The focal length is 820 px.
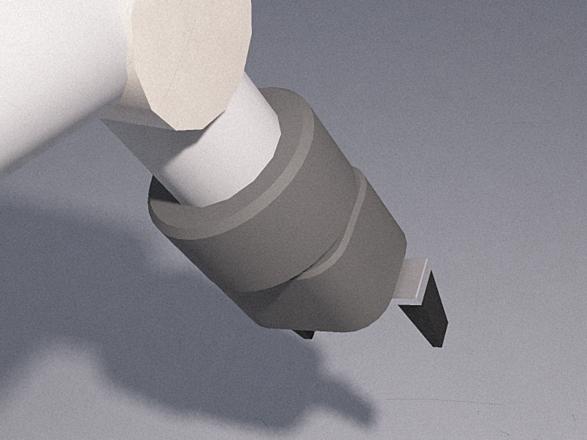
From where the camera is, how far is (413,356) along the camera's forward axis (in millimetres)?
718

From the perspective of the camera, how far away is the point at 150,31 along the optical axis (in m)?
0.23

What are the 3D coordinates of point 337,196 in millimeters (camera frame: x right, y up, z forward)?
(17, 9, 306)

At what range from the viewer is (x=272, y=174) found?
0.946 feet

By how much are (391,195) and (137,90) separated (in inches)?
28.53

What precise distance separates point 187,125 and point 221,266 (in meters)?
0.07

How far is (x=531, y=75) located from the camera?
1171mm

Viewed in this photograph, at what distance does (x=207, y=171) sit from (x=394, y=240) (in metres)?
0.10

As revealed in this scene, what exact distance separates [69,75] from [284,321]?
180 mm

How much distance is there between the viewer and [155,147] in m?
0.28

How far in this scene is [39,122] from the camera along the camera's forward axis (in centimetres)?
18.8

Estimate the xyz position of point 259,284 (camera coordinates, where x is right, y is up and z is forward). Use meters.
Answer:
(-0.013, -0.025, 0.310)

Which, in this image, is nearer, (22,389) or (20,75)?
(20,75)

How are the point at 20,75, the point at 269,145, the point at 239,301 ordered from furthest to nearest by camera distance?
1. the point at 239,301
2. the point at 269,145
3. the point at 20,75

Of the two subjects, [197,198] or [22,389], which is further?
[22,389]

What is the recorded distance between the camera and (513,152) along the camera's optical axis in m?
1.00

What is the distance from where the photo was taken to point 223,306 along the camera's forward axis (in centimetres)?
80.1

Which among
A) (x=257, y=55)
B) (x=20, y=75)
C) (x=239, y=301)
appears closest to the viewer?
(x=20, y=75)

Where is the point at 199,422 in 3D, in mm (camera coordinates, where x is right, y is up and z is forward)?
(-78, -168, 677)

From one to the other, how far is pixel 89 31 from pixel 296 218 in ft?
0.36

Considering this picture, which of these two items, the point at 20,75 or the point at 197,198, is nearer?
the point at 20,75

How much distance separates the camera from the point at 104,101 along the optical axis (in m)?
0.22

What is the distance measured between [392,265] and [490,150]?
70.2 cm
